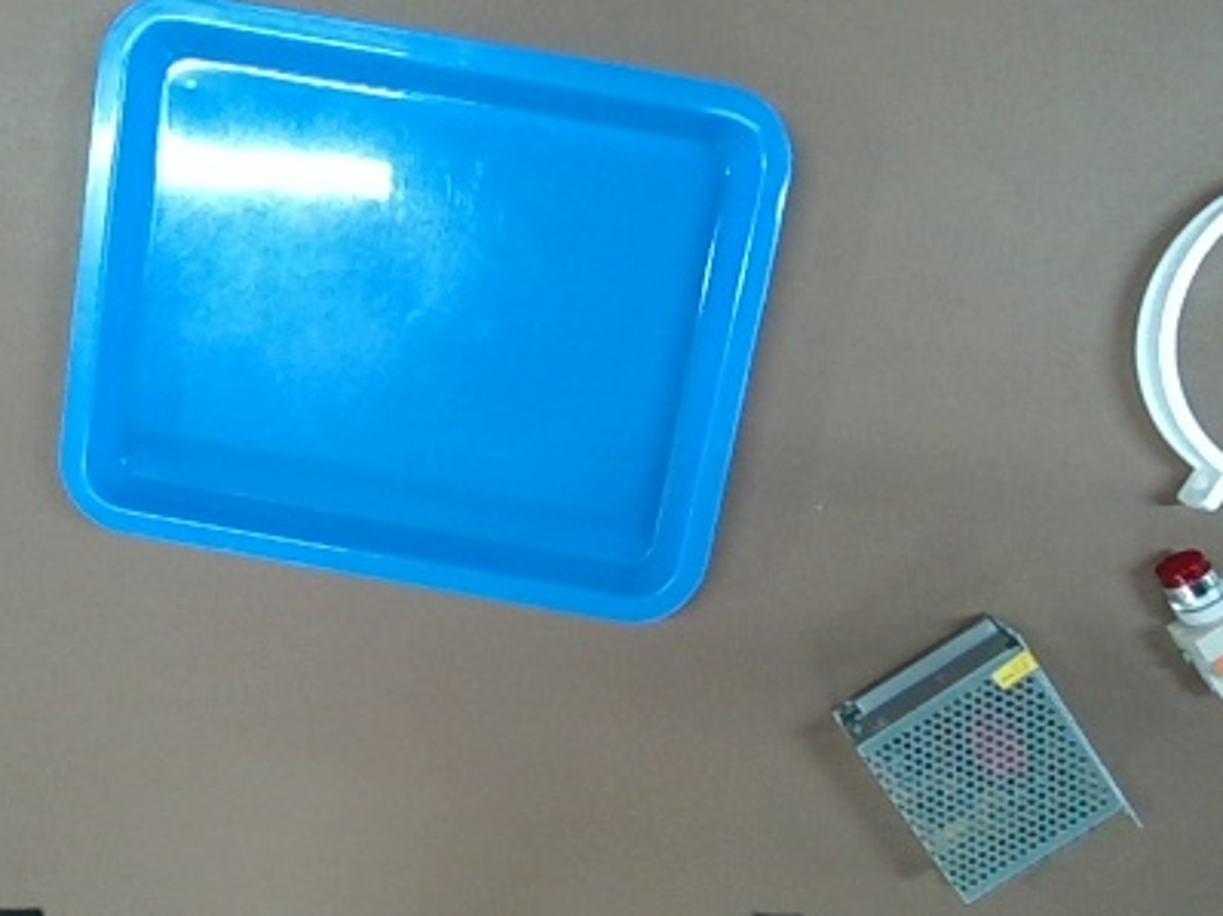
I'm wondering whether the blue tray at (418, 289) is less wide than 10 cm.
Nope
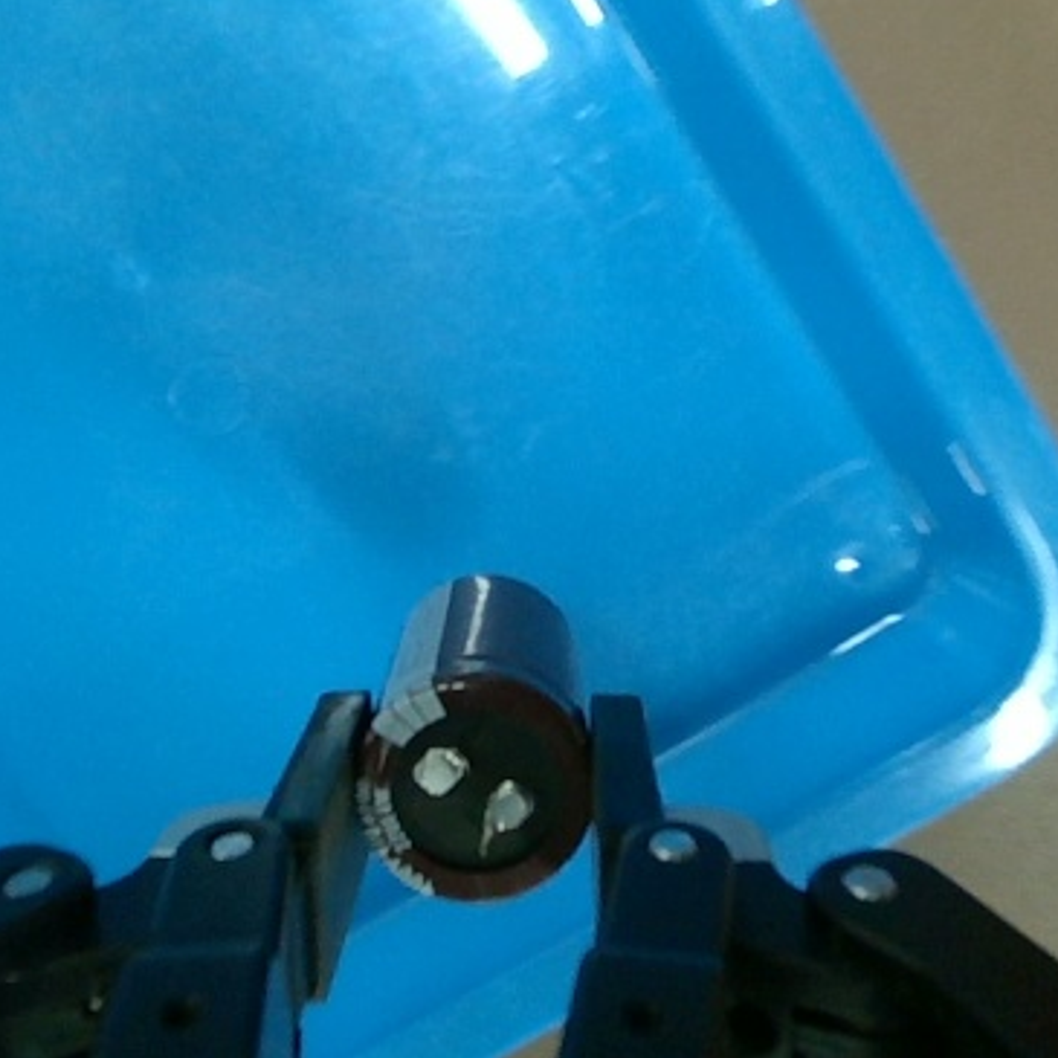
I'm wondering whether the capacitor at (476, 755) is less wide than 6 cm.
Yep
